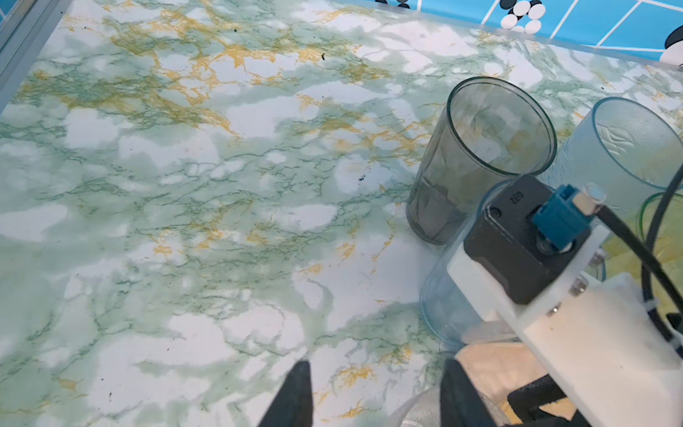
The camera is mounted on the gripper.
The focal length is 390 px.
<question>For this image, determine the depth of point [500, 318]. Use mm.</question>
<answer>154 millimetres, roughly.</answer>
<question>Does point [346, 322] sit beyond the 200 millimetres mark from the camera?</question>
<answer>Yes.</answer>
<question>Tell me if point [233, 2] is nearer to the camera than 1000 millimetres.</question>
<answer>Yes.</answer>
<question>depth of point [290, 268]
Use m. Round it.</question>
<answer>Estimated at 0.35 metres.</answer>
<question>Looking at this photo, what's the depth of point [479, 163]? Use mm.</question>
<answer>247 millimetres or so.</answer>
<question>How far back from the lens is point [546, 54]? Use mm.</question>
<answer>It's about 523 millimetres away.</answer>
